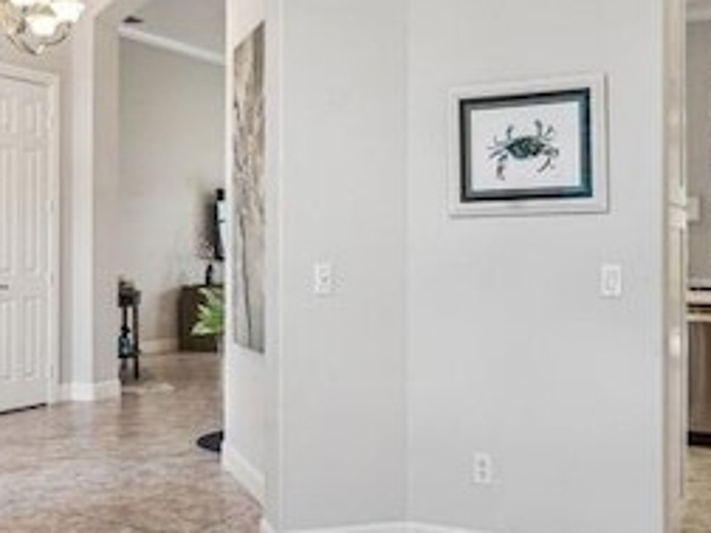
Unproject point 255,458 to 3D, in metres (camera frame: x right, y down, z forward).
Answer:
(-0.51, 0.96, 4.88)

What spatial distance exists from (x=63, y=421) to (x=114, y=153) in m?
2.28

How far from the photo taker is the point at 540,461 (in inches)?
148

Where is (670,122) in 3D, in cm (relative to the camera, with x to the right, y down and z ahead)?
(117, -54, 367)

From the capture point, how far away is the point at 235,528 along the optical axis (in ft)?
14.1

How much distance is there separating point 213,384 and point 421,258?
5.10m

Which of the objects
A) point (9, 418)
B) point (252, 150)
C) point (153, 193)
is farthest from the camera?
point (153, 193)

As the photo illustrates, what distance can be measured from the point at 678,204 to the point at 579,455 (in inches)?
42.3

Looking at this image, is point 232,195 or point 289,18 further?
point 232,195

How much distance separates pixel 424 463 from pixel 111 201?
4636 millimetres

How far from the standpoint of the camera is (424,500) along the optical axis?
156 inches

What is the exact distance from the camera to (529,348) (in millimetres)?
3768

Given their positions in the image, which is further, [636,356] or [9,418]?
[9,418]

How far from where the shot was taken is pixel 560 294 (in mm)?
3713

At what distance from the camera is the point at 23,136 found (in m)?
7.22

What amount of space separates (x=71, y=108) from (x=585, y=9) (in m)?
5.01

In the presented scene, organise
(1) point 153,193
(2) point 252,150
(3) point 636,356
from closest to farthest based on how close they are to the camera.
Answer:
1. (3) point 636,356
2. (2) point 252,150
3. (1) point 153,193

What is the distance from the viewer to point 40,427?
6.53 meters

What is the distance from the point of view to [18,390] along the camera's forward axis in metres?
7.19

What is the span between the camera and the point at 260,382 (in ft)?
16.3

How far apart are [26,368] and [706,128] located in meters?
6.85

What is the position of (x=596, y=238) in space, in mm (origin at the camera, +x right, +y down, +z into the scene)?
(891, -105, 3653)

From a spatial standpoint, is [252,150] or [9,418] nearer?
[252,150]
